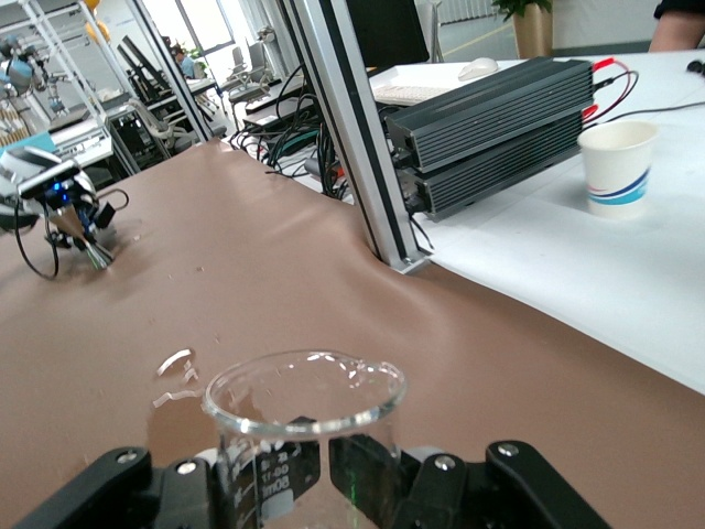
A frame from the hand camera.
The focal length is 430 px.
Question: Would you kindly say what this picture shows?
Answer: A black gripper holds a clear glass beaker over a brown-covered table with some spilled liquid, while a paper cup, black electronic boxes and another robot arm can be seen beyond it in a lab-like room.

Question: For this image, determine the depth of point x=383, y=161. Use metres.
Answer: 0.421

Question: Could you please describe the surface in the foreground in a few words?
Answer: A table with a smooth brown covering

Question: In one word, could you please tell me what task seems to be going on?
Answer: Pouring

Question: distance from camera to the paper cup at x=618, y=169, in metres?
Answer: 0.415

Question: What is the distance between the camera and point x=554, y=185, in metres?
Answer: 0.545

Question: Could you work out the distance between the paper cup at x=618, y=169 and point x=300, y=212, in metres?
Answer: 0.453

